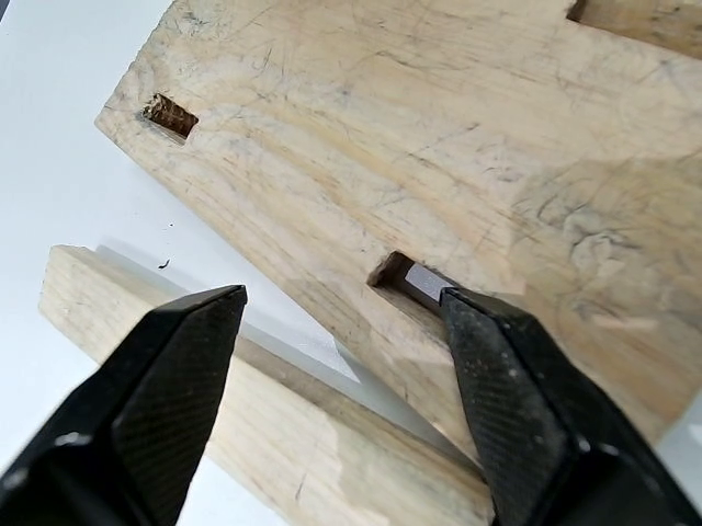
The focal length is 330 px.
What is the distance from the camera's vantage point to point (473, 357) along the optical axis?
0.249ft

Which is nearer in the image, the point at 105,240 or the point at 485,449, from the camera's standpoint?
the point at 485,449

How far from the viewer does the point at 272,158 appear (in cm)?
12.5

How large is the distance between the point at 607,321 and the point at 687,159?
0.04 metres

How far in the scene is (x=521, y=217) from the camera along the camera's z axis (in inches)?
3.65

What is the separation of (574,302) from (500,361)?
3.6 centimetres

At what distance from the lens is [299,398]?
10.5 cm

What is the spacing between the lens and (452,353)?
86mm

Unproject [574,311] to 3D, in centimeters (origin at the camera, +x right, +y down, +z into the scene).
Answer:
(5.6, 0.8, 8.4)

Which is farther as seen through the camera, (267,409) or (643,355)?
(267,409)

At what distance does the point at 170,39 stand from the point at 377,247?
141 mm

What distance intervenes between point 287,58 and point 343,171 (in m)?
0.05

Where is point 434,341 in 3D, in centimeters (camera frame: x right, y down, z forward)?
(2.5, 1.8, 9.7)

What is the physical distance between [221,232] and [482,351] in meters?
0.10

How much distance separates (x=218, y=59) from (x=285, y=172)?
0.215 ft

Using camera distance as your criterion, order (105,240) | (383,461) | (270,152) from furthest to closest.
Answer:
(105,240) → (270,152) → (383,461)

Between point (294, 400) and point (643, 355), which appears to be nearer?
point (643, 355)

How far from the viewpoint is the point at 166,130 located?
0.15m

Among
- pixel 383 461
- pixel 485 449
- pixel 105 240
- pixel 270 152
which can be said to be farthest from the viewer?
pixel 105 240

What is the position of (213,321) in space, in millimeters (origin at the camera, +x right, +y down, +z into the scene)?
(-34, 10, 82)

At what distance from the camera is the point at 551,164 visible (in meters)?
0.09

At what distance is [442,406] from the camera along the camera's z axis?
9.1 centimetres

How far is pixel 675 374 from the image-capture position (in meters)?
0.08
